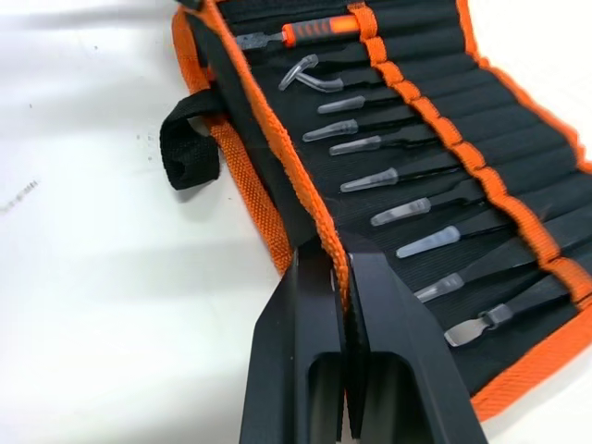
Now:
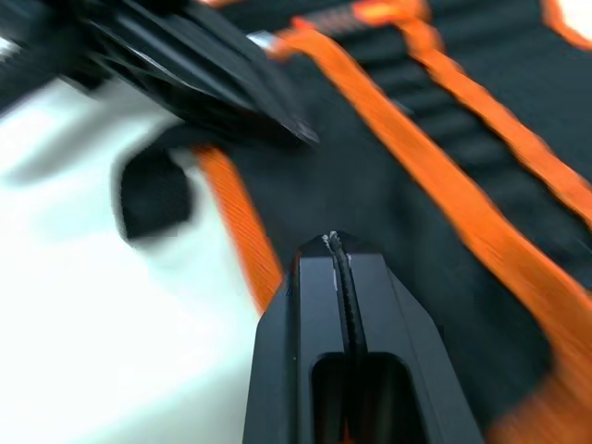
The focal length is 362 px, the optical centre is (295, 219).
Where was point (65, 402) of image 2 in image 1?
[88, 148]
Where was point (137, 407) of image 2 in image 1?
[131, 162]
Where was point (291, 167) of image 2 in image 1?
[274, 68]
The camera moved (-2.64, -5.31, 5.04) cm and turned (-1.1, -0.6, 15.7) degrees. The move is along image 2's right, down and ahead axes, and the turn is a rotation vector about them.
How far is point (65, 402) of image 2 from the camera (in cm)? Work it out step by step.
In image 1: (88, 148)
Lens distortion: small
Corrected for the turn = (88, 148) rotated by (1.1, 0.6, -15.7) degrees = (80, 199)
Parallax in y = 199 - 402 = -203 px
Pixels from centre = 199 - 219 = -20 px
Depth = (focal length * move down - pixels from centre * move ahead) / parallax = (362 * (-5.31) - (-20) * 5.04) / (-203) = (-1922.22 - (-100.8)) / (-203) = -1821.42 / (-203) = 9.0 cm
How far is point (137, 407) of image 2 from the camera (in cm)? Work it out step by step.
In image 1: (131, 162)
Lens distortion: small
Corrected for the turn = (131, 162) rotated by (1.1, 0.6, -15.7) degrees = (125, 201)
Parallax in y = 201 - 407 = -206 px
Pixels from centre = 201 - 219 = -18 px
Depth = (focal length * move down - pixels from centre * move ahead) / parallax = (362 * (-5.31) - (-18) * 5.04) / (-206) = (-1922.22 - (-90.72)) / (-206) = -1831.5 / (-206) = 8.9 cm
